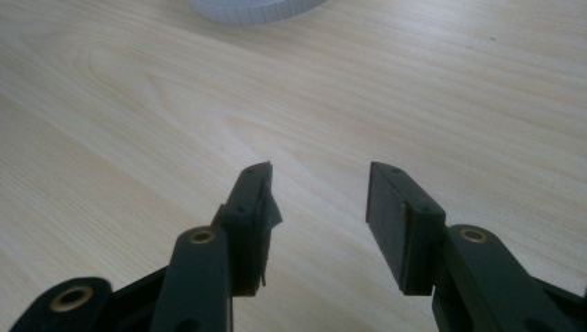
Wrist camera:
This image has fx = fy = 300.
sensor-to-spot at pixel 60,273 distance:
18.6 cm
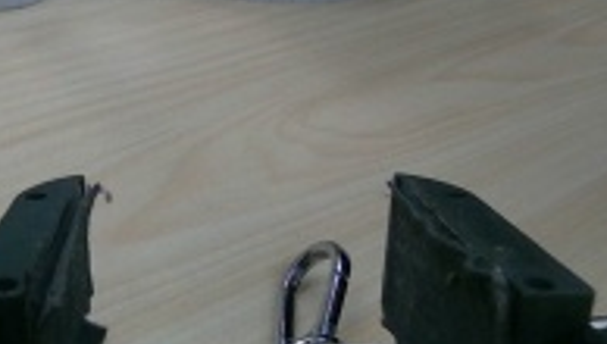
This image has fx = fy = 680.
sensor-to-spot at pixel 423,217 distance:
9.7 cm
